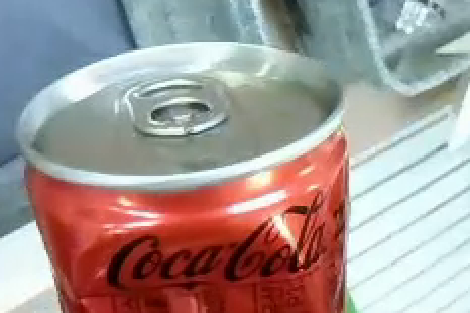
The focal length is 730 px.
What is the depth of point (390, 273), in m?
0.72
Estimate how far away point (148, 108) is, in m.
0.12
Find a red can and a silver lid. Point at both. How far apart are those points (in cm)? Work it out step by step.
Red can: pixel (190, 172), depth: about 9.6 cm
Silver lid: pixel (186, 116), depth: about 11.2 cm
Gap in the image plane: about 0.8 cm
Depth gap = 11.2 - 9.6 = 1.6 cm
Straight-line distance = sqrt(gap in the image plane^2 + depth gap^2) = sqrt(0.8^2 + 1.6^2) = 1.8 cm
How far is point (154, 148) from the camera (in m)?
0.10
